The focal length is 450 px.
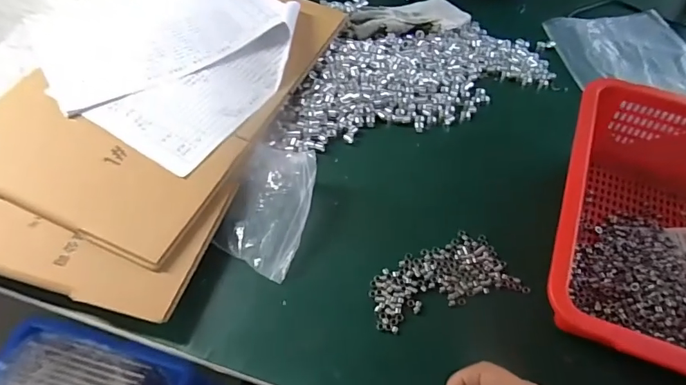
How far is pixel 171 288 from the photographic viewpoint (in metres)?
0.445

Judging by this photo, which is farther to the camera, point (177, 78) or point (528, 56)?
point (528, 56)

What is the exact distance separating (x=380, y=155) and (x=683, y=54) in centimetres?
51.0

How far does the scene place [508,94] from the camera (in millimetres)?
623

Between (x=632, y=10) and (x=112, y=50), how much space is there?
79.9 centimetres

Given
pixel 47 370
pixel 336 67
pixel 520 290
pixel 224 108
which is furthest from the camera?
pixel 47 370

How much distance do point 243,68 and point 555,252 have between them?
1.397 feet

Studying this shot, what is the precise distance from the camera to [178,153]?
0.514 m

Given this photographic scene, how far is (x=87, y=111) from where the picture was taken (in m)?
0.540

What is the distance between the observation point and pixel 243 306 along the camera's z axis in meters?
0.461

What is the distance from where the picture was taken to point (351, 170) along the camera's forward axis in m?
0.556

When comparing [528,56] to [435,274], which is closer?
[435,274]

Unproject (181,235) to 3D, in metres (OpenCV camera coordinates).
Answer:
(-0.159, 0.043, 0.467)

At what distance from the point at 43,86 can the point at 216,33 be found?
0.685 feet

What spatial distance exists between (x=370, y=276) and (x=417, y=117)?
0.232 m

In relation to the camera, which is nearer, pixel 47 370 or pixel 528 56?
pixel 528 56

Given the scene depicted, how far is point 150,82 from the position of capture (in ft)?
1.865

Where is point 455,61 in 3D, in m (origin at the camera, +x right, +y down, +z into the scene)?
(0.166, -0.191, 0.641)

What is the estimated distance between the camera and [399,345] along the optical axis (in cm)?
43.4

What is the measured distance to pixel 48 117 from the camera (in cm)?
53.2

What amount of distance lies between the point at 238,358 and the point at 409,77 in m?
0.408

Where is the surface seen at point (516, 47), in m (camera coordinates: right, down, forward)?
(0.267, -0.222, 0.667)

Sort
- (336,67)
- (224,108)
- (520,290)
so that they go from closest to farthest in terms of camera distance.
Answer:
1. (520,290)
2. (224,108)
3. (336,67)
